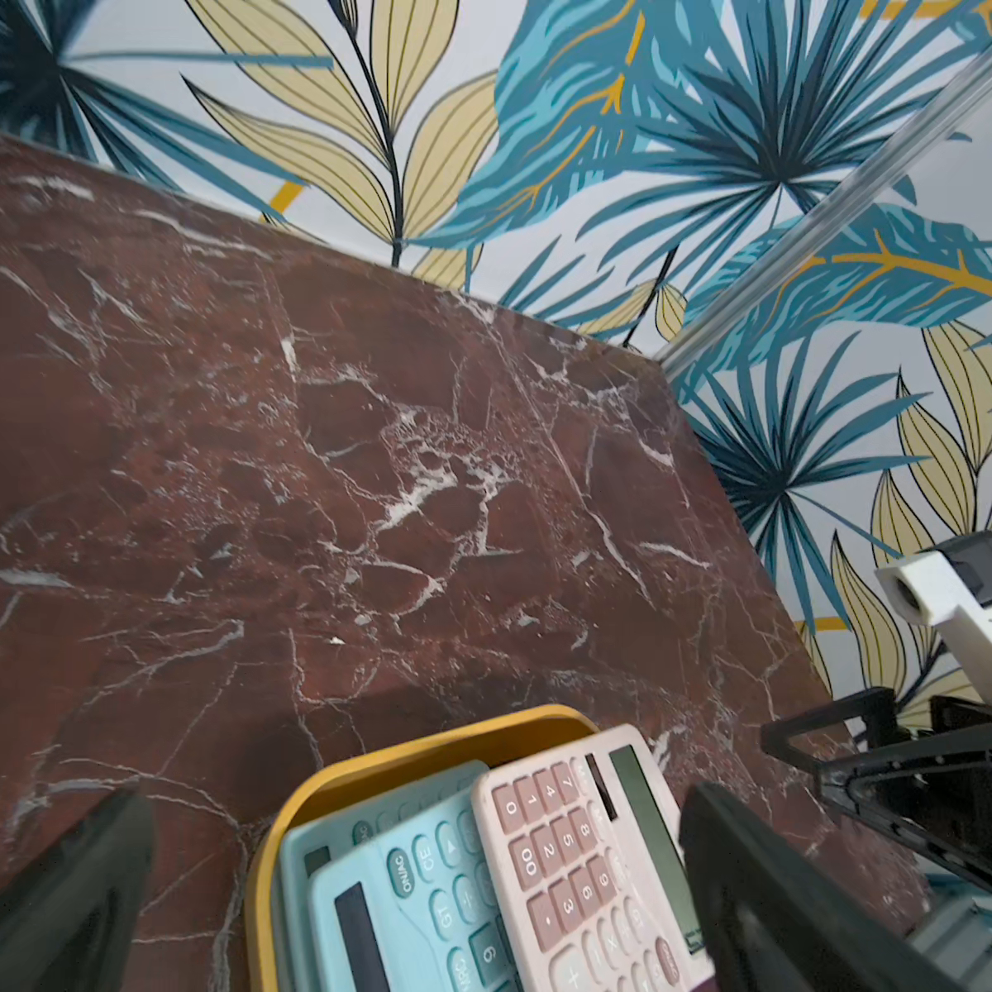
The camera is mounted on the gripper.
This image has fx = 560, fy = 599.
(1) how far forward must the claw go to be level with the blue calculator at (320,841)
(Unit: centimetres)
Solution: 9.9
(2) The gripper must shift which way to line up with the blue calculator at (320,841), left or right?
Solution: left
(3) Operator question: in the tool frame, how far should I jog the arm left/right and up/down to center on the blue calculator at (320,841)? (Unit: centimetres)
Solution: 4.4 left, 16.2 down
